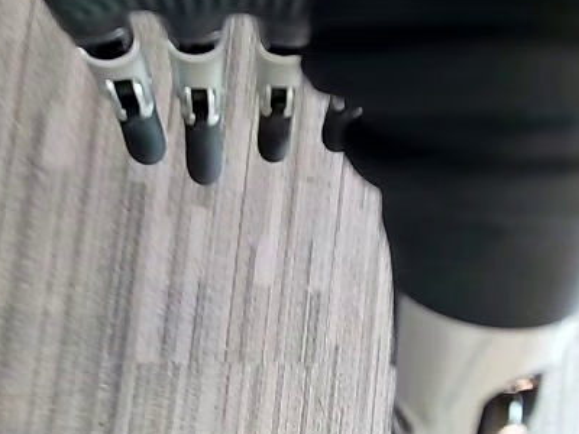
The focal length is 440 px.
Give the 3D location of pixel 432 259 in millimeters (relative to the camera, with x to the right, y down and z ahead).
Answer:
(22, 7, 70)

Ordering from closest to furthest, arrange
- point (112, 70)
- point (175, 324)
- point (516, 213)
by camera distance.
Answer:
point (516, 213)
point (112, 70)
point (175, 324)

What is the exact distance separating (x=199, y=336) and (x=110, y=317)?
0.411 ft

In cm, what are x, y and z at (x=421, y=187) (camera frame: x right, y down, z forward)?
(1.9, -0.4, 6.5)

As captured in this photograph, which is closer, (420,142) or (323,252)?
(420,142)

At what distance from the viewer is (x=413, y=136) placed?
2.54 inches

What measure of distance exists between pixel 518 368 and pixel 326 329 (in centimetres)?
67.7

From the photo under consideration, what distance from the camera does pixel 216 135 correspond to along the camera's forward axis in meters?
0.179

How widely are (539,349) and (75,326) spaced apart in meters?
0.543

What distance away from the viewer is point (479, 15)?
54 millimetres

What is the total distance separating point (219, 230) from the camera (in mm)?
634

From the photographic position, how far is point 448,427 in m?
0.084

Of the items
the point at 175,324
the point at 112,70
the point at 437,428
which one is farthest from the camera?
the point at 175,324

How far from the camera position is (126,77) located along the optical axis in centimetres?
13.2

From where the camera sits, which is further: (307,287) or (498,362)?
(307,287)

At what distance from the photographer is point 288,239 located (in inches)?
27.66

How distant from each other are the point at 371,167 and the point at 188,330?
0.567 metres

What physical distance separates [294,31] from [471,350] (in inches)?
2.54

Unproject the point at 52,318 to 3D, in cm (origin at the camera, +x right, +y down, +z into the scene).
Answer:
(-28.3, 12.2, 49.8)

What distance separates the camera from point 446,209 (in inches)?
2.53

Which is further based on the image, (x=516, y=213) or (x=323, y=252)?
(x=323, y=252)

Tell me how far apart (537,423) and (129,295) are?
1.015 meters

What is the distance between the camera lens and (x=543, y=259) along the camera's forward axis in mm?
64
